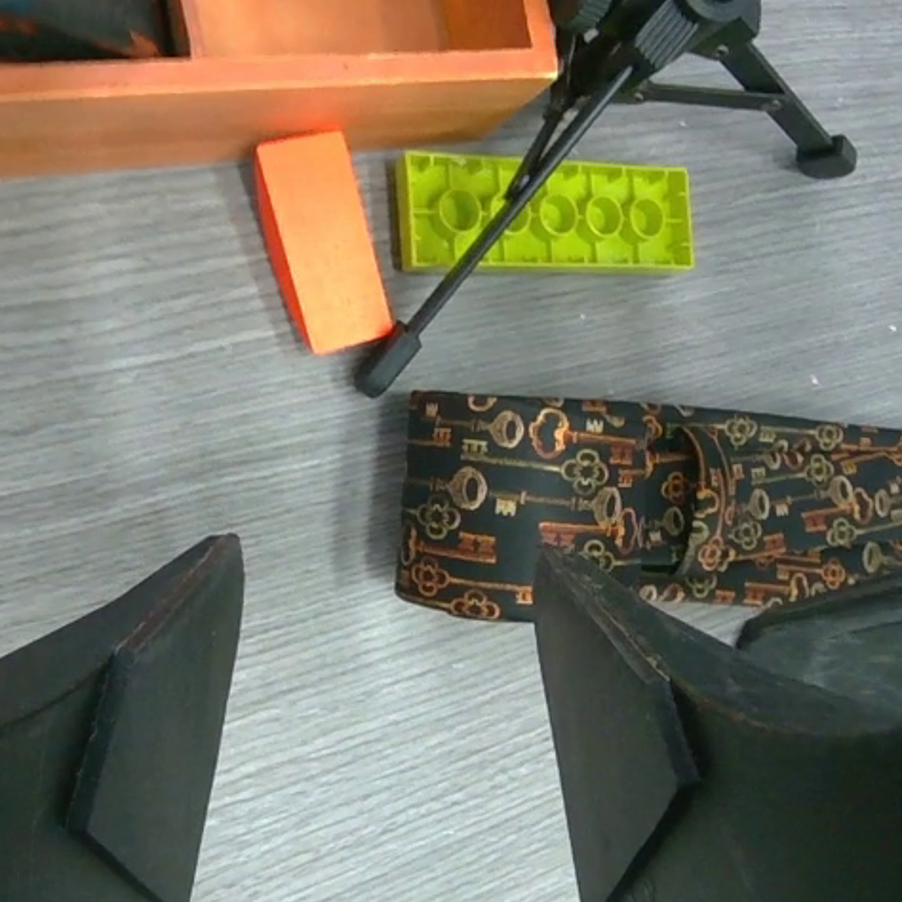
Prompt: Suppose I rotate this shot 90° counterclockwise to make it portrait. Will the green brick seen at (602, 223) sit lower or higher in the frame than the orange block seen at (311, 206)?
1. lower
2. higher
Response: 2.

Prompt: Reading this image like a line of English text, which would you reach first, the orange block seen at (311, 206) or the green brick seen at (602, 223)?
1. the orange block
2. the green brick
Response: 1.

